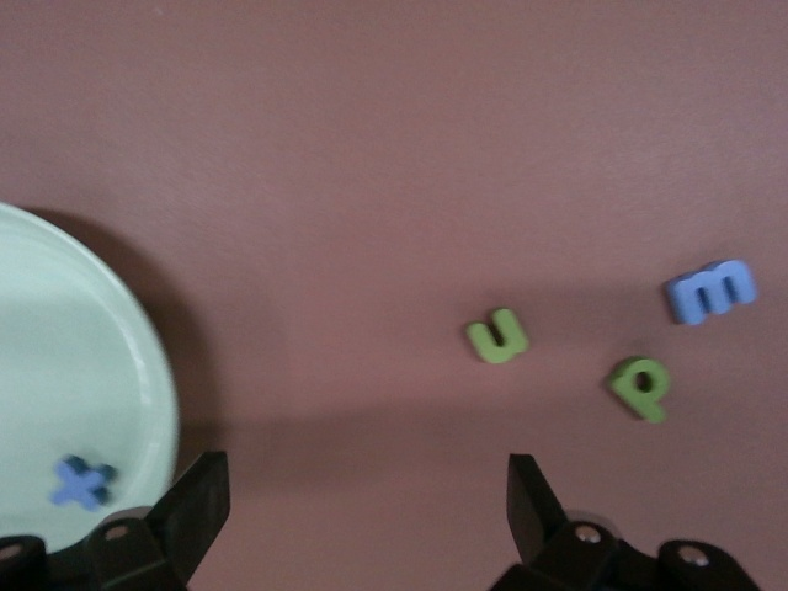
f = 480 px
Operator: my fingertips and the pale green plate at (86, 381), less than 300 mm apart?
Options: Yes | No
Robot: Yes
